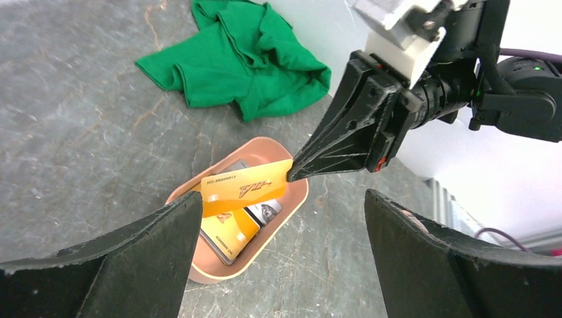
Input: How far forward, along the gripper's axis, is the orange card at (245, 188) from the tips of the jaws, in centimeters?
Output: 6.3 cm
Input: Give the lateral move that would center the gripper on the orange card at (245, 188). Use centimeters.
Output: Left 3.3 cm
